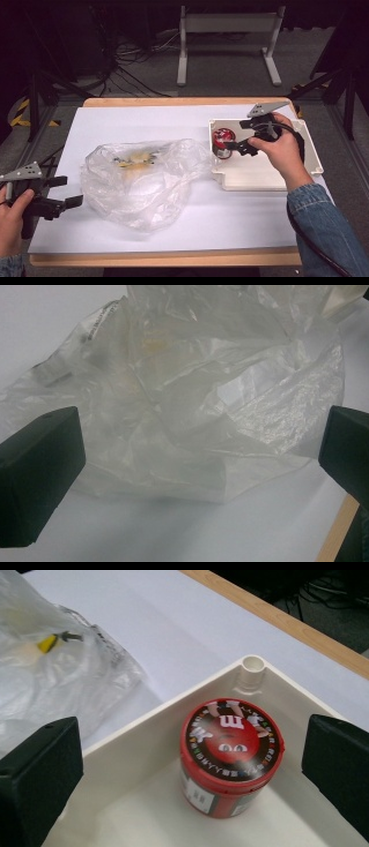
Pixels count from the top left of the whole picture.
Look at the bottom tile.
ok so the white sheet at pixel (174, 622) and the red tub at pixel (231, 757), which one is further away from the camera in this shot The white sheet
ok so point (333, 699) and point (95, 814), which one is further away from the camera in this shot Point (333, 699)
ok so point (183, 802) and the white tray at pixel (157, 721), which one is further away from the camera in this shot Point (183, 802)
